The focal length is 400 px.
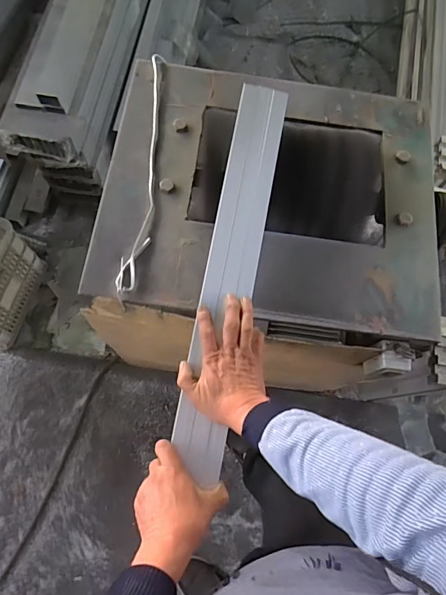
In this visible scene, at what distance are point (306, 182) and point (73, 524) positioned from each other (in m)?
1.236

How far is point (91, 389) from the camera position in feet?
4.540

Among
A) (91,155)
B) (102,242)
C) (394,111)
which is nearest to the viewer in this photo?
(102,242)

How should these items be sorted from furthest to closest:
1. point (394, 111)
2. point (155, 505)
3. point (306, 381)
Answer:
point (306, 381), point (394, 111), point (155, 505)

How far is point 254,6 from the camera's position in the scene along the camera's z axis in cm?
215.5

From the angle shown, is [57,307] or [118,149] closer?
[118,149]

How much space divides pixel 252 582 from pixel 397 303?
19.38 inches

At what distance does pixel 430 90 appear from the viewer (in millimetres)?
1958

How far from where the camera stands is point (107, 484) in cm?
132.0

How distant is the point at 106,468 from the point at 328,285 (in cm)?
103.1

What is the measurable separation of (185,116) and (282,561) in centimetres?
74.6

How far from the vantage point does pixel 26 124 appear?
1150mm

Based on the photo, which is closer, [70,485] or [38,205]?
[70,485]

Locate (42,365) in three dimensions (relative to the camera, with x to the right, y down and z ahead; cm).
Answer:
(-63.0, 23.6, 140.1)

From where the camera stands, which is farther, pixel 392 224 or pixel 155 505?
pixel 392 224

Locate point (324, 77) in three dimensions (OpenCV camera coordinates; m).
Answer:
(0.520, -1.123, 2.056)

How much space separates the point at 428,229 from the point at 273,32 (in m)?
1.811

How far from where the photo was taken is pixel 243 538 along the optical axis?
4.221 feet

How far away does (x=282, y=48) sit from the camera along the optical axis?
203.4 centimetres

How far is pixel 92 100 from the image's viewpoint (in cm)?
125.4

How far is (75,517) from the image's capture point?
1271 millimetres

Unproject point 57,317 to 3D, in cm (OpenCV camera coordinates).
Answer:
(-59.7, 7.2, 145.0)

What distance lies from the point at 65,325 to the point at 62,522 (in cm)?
63.0
